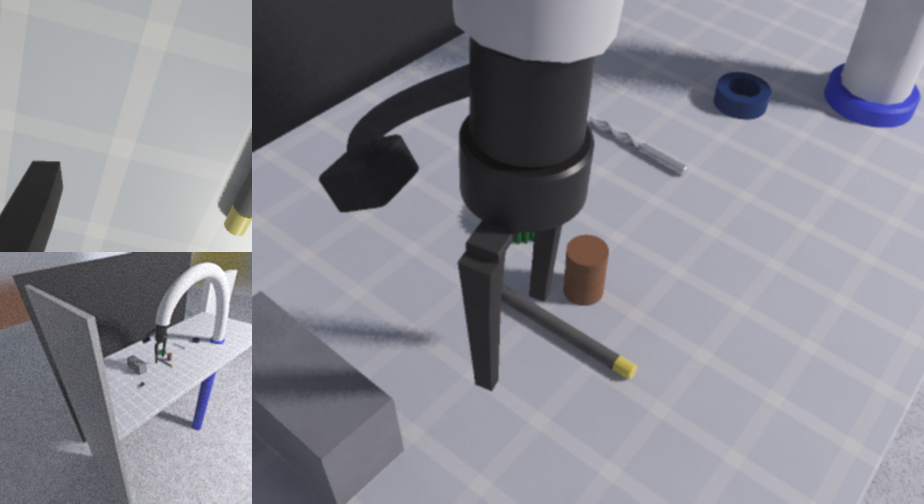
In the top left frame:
I want to know how far the point at (152, 33) is from the camera. No need to be exact. -> 150 mm
I want to know how far the point at (246, 215) is from the camera. No need to be exact. -> 182 mm
I want to know how far the point at (132, 5) is from the camera. No need to be exact. -> 144 mm
I want to know how far the point at (139, 148) is from the camera. No need to be exact. -> 179 mm
I want to know how far the point at (10, 189) is from the camera. No need to be exact. -> 196 mm
I want to know how far the point at (114, 33) is from the camera. No need to be exact. -> 150 mm
What's the camera's distance to the point at (88, 214)? No need to be exact. -> 202 mm
